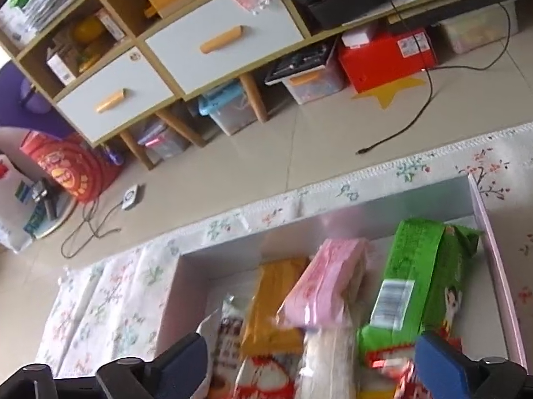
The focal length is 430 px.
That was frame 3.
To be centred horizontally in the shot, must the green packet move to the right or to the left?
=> left
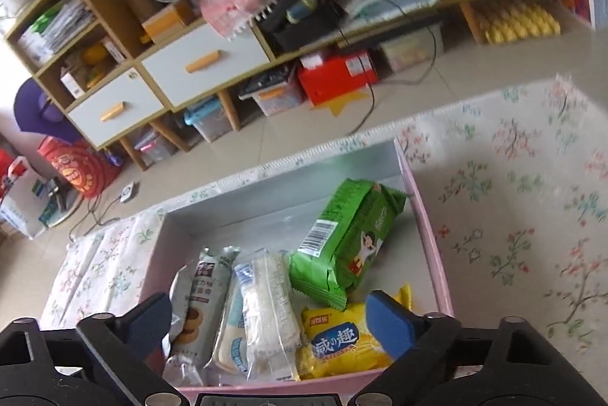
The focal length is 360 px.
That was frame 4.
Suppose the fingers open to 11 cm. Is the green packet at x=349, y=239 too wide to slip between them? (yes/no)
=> no
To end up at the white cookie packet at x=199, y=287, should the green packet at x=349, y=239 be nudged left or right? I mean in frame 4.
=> left
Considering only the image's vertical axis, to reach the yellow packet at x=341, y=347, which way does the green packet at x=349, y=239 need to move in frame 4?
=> down
